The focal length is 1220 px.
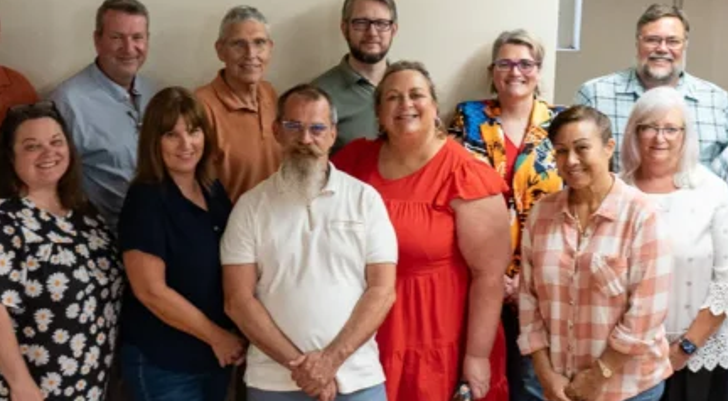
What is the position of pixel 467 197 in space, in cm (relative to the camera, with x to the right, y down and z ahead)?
(30, -1, 354)

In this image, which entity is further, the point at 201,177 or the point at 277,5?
the point at 277,5

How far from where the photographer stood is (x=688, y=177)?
3.67m

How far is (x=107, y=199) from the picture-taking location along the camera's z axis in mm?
4005

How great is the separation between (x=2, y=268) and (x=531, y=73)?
6.17 feet

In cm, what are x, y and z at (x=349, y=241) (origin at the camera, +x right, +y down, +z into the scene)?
(-4, 11, 331)

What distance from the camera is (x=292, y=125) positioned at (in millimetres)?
3327

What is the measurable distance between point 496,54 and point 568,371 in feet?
3.84

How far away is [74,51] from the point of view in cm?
446

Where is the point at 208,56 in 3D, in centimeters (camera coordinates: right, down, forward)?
(-57, -53, 450)

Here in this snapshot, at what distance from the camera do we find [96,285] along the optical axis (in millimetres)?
3268

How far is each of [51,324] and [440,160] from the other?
47.2 inches

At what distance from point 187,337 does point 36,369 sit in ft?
1.37

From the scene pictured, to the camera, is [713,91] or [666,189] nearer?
[666,189]

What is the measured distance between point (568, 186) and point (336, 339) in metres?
0.80

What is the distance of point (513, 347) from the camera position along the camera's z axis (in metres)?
4.18

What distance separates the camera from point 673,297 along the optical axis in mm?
3689

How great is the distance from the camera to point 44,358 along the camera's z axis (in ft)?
10.5

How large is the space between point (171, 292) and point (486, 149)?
1.31 meters

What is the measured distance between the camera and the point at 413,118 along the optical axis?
3480 millimetres
